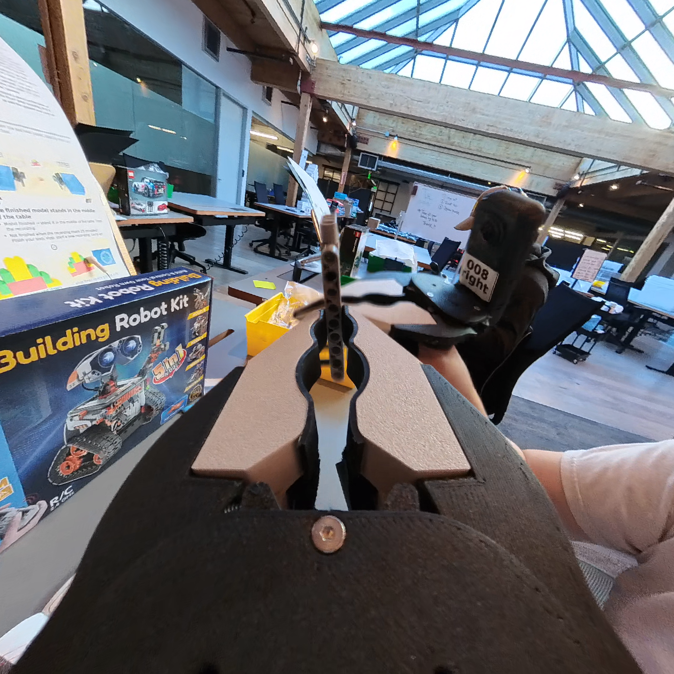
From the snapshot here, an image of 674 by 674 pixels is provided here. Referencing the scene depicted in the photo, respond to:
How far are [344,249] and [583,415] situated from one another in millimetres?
2479

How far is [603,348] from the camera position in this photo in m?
4.437

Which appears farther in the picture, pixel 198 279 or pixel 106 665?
pixel 198 279

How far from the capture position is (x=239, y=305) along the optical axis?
93.8 centimetres

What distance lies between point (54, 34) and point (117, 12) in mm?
2294

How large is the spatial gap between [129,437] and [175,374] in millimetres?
95

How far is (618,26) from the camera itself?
4292mm

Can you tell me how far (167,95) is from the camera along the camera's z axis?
171.21 inches

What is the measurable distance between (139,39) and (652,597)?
6.123 metres

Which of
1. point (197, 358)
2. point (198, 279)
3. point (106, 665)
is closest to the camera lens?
point (106, 665)

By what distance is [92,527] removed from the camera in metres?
0.305

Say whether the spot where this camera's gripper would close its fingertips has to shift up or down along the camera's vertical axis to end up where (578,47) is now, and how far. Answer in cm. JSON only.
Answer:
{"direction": "up", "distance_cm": 483.3}

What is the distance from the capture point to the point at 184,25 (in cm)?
417.4

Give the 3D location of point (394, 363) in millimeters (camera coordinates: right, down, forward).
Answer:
(19, 9, 96)

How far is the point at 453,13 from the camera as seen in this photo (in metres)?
4.906

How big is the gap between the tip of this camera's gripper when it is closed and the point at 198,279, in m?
0.324

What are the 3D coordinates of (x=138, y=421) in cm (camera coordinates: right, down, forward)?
(-26.5, 11.2, 37.7)

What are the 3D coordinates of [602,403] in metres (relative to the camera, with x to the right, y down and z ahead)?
(2.466, 0.614, 2.622)

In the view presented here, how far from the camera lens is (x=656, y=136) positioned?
4389 millimetres

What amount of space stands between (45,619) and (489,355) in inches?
48.60

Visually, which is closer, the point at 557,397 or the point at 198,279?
the point at 198,279

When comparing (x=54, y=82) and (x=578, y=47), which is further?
(x=578, y=47)

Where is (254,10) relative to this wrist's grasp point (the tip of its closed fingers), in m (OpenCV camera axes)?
(-1.310, -5.168, 4.329)

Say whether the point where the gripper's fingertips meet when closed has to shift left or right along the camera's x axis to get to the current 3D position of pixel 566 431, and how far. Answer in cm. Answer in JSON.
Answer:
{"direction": "right", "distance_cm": 165.0}

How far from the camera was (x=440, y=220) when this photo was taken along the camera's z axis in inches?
145.57

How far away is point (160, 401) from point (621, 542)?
22.79 inches

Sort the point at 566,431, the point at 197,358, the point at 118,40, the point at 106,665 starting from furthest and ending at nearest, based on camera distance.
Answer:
1. the point at 118,40
2. the point at 566,431
3. the point at 197,358
4. the point at 106,665
